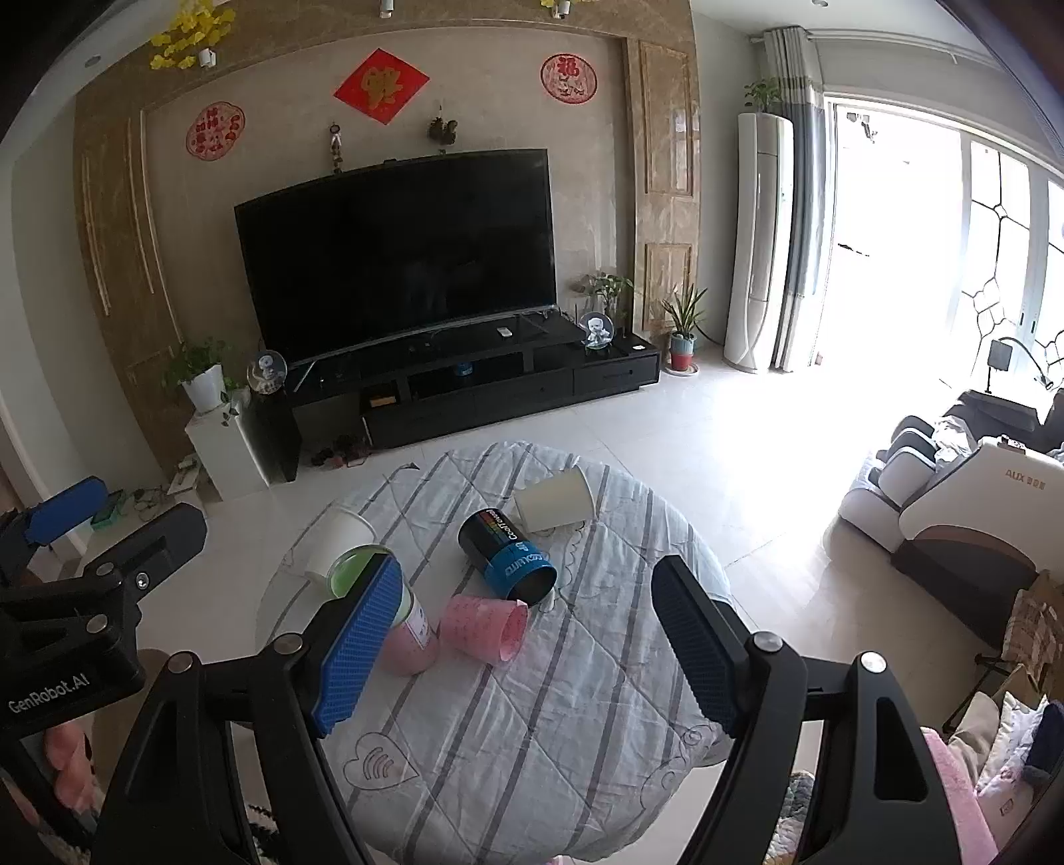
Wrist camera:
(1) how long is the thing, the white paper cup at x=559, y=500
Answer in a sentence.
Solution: The overall length of the white paper cup at x=559, y=500 works out to 0.088 m.
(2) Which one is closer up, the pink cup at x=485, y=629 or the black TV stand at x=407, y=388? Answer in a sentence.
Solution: Of the pink cup at x=485, y=629 and the black TV stand at x=407, y=388, the camera is closer to the pink cup.
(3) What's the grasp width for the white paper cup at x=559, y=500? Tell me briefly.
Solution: The white paper cup at x=559, y=500 is roughly 0.059 m across.
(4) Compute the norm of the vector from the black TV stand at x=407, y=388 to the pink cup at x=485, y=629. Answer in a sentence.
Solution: As the crow flies, the black TV stand at x=407, y=388 to the pink cup at x=485, y=629 is 1.573 m.
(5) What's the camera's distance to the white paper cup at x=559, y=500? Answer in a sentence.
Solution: The white paper cup at x=559, y=500 sits 0.485 m from the camera.
